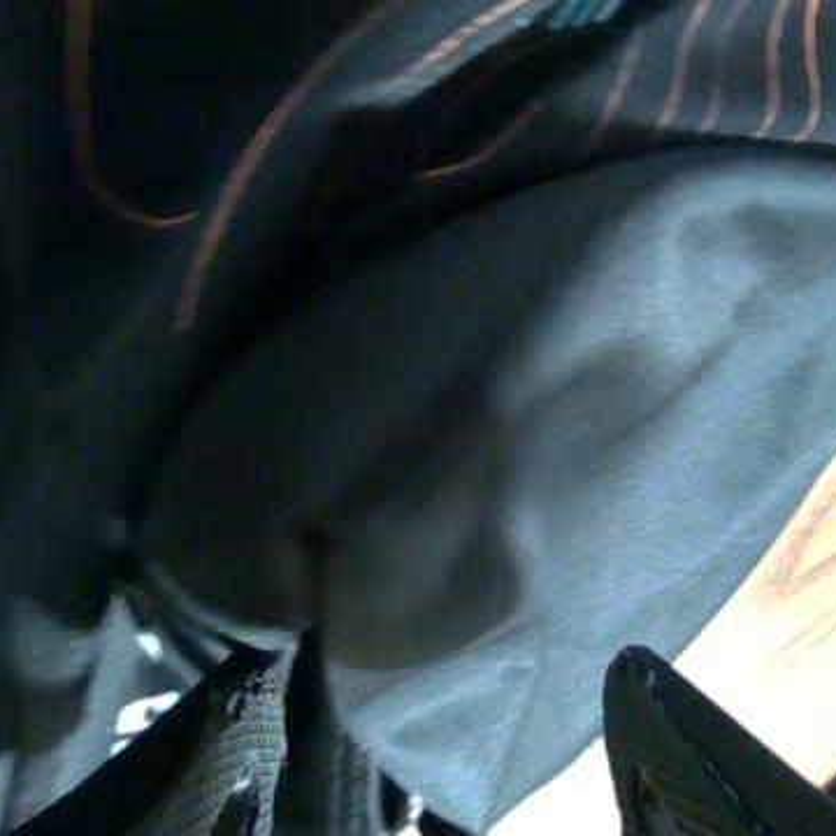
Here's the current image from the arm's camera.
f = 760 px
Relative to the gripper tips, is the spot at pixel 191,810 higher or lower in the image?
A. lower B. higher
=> A. lower
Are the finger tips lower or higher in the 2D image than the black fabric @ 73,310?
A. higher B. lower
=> B. lower
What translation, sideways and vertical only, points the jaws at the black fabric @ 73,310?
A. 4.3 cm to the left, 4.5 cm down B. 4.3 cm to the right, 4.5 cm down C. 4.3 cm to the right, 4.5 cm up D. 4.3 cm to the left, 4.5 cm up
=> D. 4.3 cm to the left, 4.5 cm up
